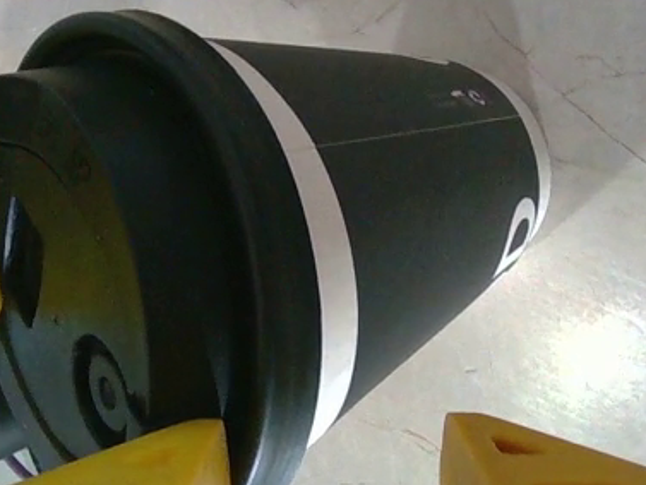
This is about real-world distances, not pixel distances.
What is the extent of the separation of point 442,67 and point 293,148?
0.078 meters

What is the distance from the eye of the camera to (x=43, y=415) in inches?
4.85

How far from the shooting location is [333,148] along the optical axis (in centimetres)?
10.1

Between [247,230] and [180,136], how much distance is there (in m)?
0.017

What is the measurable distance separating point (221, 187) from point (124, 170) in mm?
13

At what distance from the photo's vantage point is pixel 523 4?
168mm

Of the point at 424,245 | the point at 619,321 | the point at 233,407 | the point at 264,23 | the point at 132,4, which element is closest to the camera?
the point at 233,407

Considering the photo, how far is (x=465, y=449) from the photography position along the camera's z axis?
3.14 inches

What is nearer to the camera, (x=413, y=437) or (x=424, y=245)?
(x=424, y=245)

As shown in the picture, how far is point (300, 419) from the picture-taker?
0.093 metres

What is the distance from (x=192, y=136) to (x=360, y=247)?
1.16 inches

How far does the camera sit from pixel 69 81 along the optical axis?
94 millimetres

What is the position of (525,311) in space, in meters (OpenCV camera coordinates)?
(0.057, 0.019, 0.190)

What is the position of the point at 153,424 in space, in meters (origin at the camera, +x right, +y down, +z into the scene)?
(-0.023, 0.024, 0.092)

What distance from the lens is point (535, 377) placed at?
0.194 metres

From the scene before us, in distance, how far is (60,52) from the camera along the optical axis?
0.108m

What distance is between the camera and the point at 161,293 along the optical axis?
8.6 centimetres

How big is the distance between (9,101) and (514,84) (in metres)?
0.126

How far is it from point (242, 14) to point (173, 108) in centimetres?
15.7

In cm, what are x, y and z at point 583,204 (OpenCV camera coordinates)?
(6.6, -1.0, 17.1)

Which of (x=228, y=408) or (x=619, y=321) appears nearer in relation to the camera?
(x=228, y=408)

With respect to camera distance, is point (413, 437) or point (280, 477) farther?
point (413, 437)

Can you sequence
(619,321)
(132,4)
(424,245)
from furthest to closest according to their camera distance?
(132,4) > (619,321) > (424,245)
